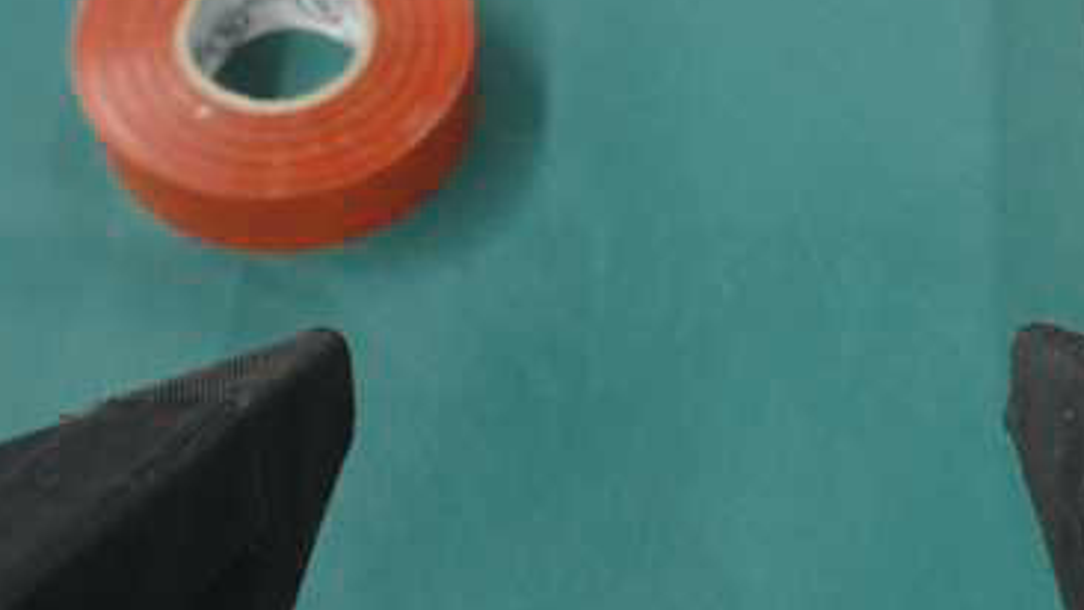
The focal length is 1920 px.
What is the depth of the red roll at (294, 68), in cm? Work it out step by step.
Physical span ≈ 7.1 cm
Opposite edges: (75, 68), (472, 68)
Span in pixels = 472 - 75 = 397 px
Distance from the camera = focal length · physical span / span in pixels = 1920 · 7.1 / 397 = 34.3 cm
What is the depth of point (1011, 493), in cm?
33.4
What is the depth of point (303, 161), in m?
0.339
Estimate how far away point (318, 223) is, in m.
0.344
